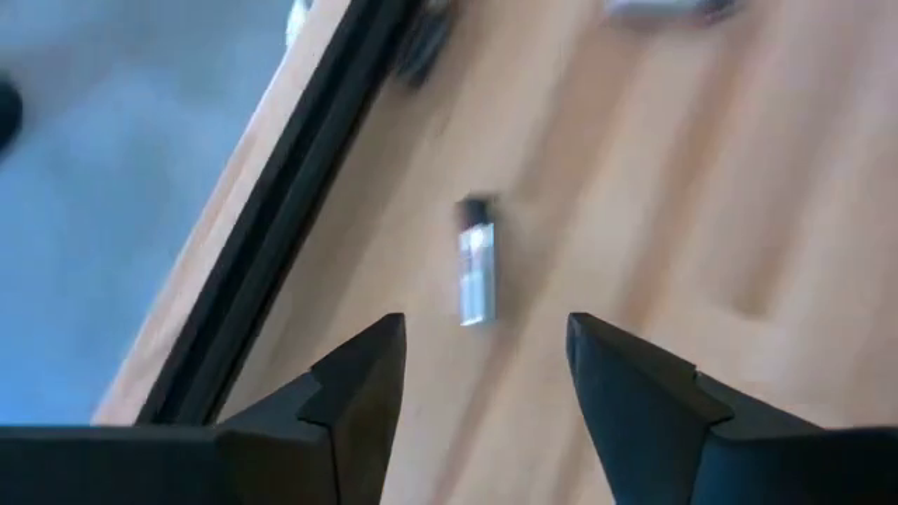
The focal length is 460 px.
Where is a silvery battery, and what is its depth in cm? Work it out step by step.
Location: (477, 275)
Edge pixels: (476, 196), (478, 323)
Size in pixels = √((478 - 476)² + (323 - 196)²) = 127 px
Real size ≈ 5.0 cm
Depth = focal length × real size / size in pixels = 460 × 5.0 / 127 = 18.1 cm
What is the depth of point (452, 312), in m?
0.18
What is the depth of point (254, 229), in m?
0.17
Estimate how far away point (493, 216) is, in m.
0.18
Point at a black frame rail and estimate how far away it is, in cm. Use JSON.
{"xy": [302, 211], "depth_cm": 17.1}
